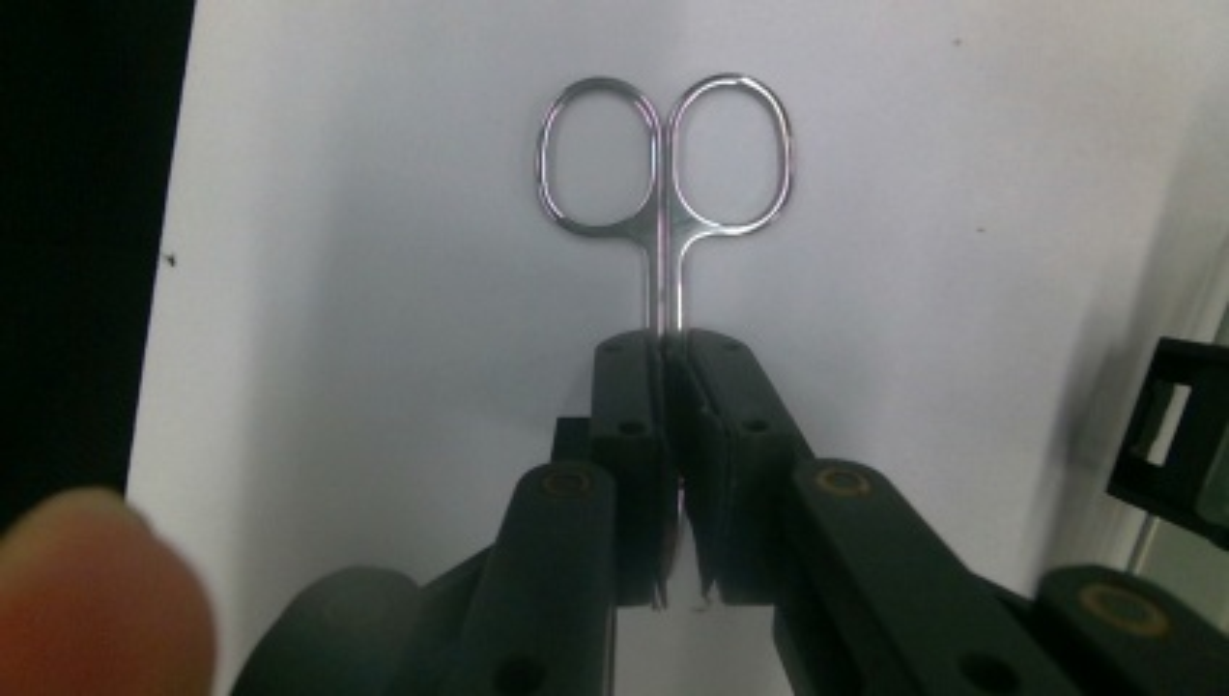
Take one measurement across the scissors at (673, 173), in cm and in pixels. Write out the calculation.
Real size ≈ 3.6 cm
Edge pixels: (581, 81), (737, 237)
Apparent size = sqrt((737 - 581)^2 + (237 - 81)^2) = 221 px
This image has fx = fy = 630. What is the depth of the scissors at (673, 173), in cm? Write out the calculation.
Distance from the camera = focal length * real size / apparent size = 630 * 3.6 / 221 = 10.3 cm
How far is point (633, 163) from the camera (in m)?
0.105
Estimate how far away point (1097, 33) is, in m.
0.099
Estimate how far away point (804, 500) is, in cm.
6.6
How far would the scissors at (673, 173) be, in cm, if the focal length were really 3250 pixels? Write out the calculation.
Distance from the camera = focal length * real size / apparent size = 3250 * 3.6 / 221 = 52.9 cm
